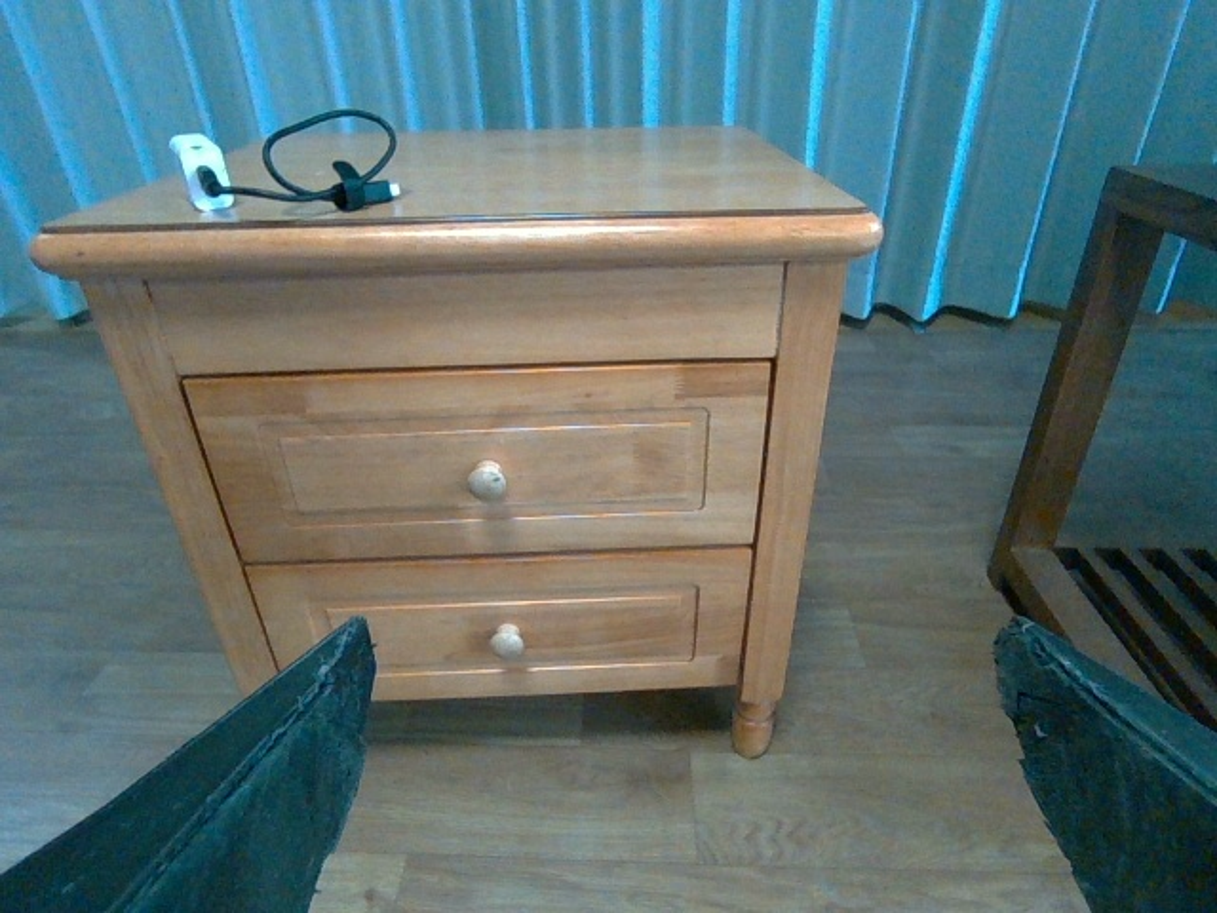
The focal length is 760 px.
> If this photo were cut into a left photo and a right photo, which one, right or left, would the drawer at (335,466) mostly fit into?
Left
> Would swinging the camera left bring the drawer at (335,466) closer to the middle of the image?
Yes
